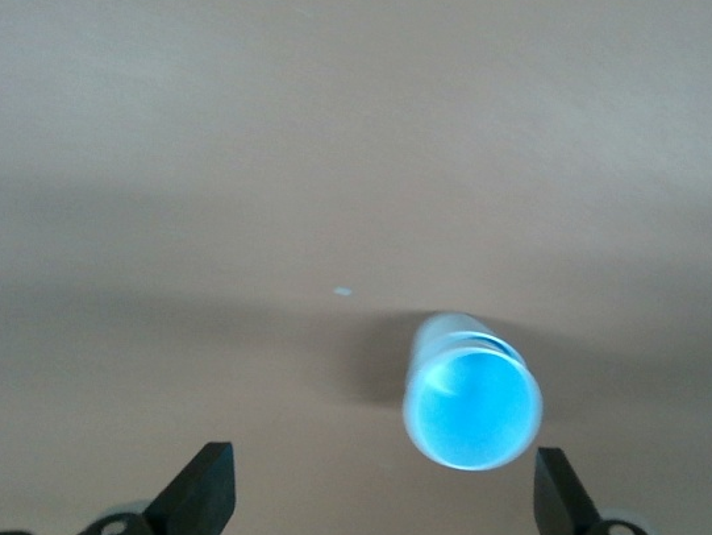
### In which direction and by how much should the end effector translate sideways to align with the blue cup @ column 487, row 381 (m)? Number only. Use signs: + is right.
0.062

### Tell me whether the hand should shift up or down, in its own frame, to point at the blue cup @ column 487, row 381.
down

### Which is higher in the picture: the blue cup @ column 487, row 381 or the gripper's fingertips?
the blue cup @ column 487, row 381

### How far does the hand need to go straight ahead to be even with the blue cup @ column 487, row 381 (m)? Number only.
0.213

